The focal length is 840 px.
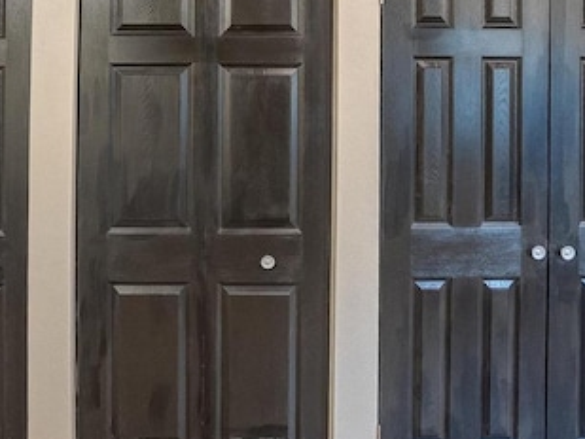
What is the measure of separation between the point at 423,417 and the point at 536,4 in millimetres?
1488

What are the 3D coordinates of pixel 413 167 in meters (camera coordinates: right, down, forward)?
(0.42, -0.18, 2.93)

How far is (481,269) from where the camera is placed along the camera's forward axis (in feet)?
9.70

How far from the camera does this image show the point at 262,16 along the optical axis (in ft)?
9.57

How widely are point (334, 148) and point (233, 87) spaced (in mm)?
408

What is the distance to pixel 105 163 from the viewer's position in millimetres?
2932

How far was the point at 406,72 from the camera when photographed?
2.91m

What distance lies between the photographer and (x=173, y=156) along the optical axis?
294 centimetres

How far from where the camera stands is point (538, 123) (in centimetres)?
292

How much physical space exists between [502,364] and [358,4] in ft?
4.43

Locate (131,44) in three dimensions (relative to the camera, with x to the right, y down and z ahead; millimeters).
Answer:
(-555, -605, 2904)

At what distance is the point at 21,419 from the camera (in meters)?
2.96

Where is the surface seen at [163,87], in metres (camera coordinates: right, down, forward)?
(-0.45, -0.46, 2.92)

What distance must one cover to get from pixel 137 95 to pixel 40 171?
42 cm

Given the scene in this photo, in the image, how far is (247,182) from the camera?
295cm

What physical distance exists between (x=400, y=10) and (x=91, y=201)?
1258mm

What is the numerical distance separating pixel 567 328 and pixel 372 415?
75 centimetres

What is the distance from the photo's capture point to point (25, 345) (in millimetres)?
2947
